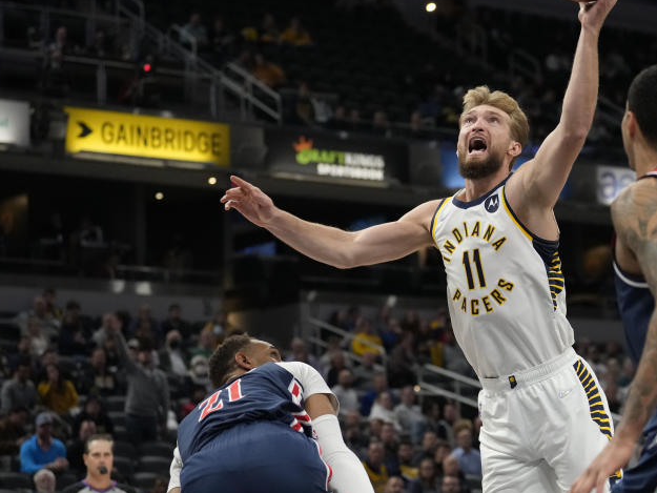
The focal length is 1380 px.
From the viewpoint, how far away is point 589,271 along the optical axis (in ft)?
114

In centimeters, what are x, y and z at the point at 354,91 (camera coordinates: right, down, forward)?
(55, -320, 2860)

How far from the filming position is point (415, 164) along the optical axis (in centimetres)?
2703

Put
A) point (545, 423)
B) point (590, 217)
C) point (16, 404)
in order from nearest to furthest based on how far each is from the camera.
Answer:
point (545, 423), point (16, 404), point (590, 217)

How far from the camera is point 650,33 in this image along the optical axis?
38.9m

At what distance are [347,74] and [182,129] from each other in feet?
19.2

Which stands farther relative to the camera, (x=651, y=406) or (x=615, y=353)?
(x=615, y=353)

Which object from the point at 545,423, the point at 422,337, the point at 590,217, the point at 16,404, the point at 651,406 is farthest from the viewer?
the point at 590,217

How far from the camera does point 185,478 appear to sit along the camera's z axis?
564 centimetres

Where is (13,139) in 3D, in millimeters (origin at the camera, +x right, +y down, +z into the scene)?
(-5243, -1785, 23196)

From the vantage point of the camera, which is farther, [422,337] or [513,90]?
[513,90]

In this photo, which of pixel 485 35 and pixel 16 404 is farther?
pixel 485 35

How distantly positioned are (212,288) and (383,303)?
11.4ft

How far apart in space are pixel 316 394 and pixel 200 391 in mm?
11368

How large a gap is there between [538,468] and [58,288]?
1998 cm

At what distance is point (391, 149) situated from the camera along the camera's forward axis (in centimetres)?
2691

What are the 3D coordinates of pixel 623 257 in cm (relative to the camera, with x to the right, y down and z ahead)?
(93, 3, 432)

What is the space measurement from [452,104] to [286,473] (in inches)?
951

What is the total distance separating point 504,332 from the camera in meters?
6.00

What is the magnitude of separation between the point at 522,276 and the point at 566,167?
0.56 m

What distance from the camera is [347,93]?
28510mm

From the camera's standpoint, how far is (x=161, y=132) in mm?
24412

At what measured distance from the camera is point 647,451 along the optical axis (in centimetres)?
425
